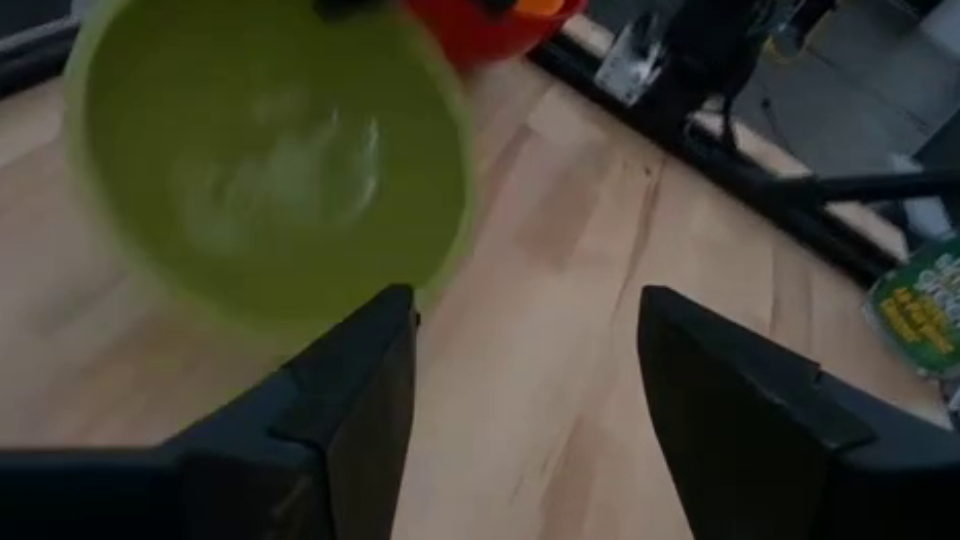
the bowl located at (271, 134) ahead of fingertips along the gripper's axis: 223 millimetres
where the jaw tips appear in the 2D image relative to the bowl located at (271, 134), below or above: below
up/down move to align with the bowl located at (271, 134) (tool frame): down 23 millimetres
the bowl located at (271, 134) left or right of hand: left
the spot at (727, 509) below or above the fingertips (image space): below
